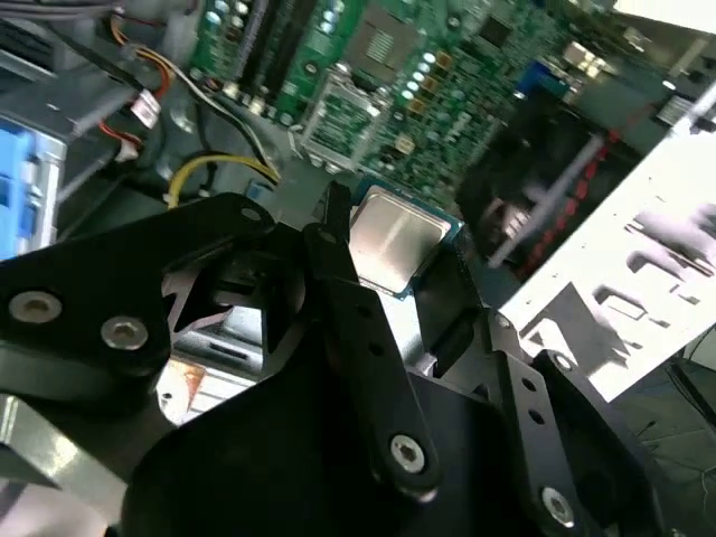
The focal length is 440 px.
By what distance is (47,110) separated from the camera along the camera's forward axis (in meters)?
0.217

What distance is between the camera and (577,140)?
9.03 inches

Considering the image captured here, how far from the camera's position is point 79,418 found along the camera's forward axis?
6.2cm

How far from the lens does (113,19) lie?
273 millimetres

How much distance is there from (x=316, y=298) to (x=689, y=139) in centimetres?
20.0

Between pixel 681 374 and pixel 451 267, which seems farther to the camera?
pixel 681 374

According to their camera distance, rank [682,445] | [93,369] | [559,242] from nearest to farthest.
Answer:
1. [93,369]
2. [559,242]
3. [682,445]

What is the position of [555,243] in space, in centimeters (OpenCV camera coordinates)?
(10.6, -1.2, 23.6)

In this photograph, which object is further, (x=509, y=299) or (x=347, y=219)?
(x=509, y=299)

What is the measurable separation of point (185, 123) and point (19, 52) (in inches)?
4.74

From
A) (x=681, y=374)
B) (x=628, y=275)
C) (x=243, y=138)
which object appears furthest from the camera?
(x=681, y=374)

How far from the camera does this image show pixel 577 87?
0.302m

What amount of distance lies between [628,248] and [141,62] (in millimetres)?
452

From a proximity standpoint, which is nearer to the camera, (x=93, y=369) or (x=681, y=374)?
(x=93, y=369)

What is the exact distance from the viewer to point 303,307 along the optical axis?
0.096 meters

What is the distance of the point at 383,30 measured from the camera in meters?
0.309

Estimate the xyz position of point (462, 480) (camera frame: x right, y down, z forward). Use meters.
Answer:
(0.017, 0.035, 0.071)

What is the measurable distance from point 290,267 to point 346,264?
1.4cm

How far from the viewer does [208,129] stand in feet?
1.183

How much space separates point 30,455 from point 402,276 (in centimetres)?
11.3

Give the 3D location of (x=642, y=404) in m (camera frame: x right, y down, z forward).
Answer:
(1.274, 0.617, 1.953)

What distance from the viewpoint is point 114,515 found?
0.195ft

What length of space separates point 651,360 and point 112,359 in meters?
0.631
